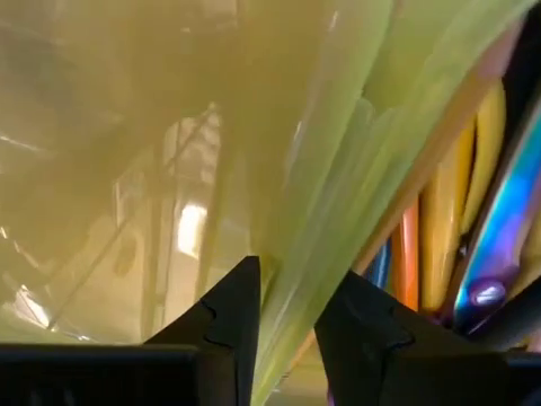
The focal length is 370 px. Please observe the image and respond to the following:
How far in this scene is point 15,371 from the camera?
3.4cm

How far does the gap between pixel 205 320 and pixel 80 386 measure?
0.031 meters

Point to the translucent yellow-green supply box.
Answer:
[99, 169]

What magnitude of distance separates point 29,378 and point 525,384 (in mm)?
48

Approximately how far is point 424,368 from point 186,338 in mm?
35

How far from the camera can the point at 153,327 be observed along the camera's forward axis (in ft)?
0.540

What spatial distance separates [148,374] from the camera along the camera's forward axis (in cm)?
3.5

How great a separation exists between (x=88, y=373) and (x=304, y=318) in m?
0.068

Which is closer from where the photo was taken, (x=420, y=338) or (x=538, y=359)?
(x=538, y=359)

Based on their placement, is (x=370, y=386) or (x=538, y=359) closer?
(x=538, y=359)

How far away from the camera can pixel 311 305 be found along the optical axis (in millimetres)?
93

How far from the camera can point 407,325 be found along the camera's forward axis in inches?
2.56

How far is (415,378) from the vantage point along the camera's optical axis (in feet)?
0.156

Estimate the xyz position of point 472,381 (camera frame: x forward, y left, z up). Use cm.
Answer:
(3.7, -2.0, -1.8)

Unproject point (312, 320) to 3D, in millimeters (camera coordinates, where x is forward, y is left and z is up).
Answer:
(93, -10, -30)

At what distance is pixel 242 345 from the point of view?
6.8 centimetres

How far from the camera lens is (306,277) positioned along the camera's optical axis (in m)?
0.100
